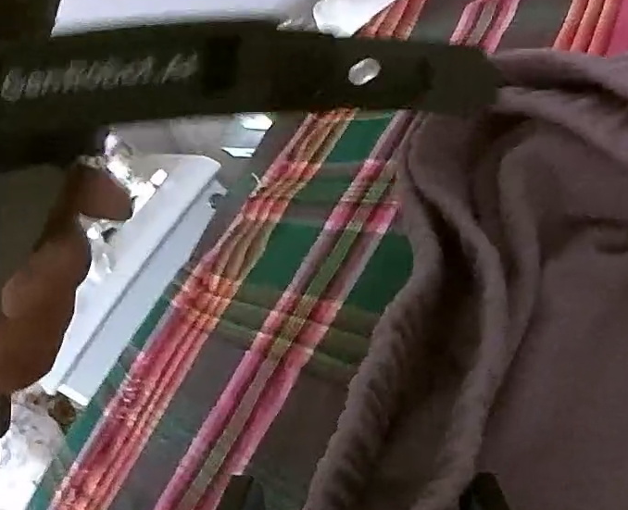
Checking: how far is the spot at (427, 393) from my camera right now? Answer in cm. Digits only.
15
Would you say the spot at (618, 391) is behind the spot at (56, 53), depth-wise, from the camera's view?
yep
Distance of the spot at (349, 248) from the lens? Answer in cm. Digits only.
25
Is the spot at (375, 218) nearer than 12 cm to the camera or not?
nope
Which one is less deep in the scene, the spot at (536, 368) or the spot at (385, 55)?
spot at (385, 55)
